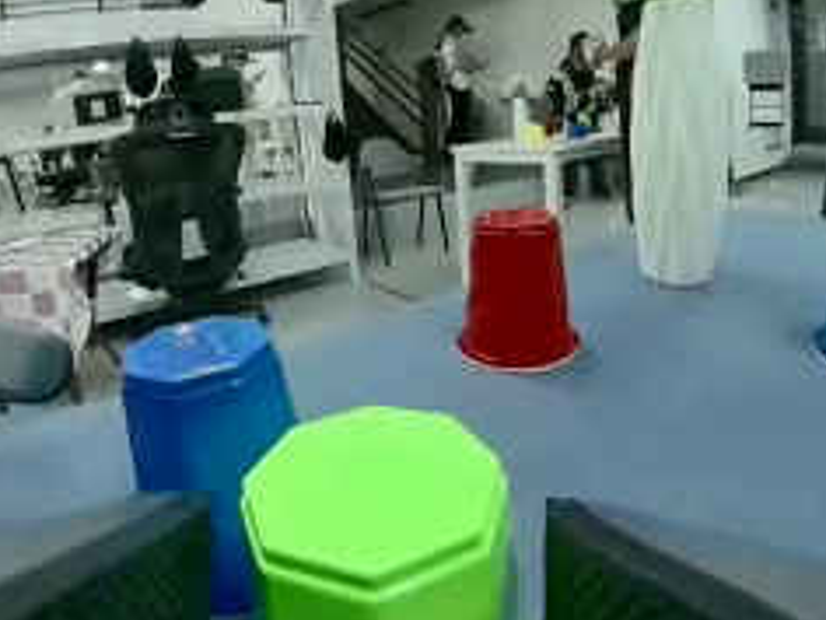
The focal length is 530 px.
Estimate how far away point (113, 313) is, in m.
2.383
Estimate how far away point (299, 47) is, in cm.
311.2
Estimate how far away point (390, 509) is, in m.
0.075
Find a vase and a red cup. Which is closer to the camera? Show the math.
Vase: at (677, 138), depth: about 33.8 cm
Red cup: at (512, 313), depth: about 27.8 cm
Depths: 27.8 < 33.8
Closer to the camera: red cup
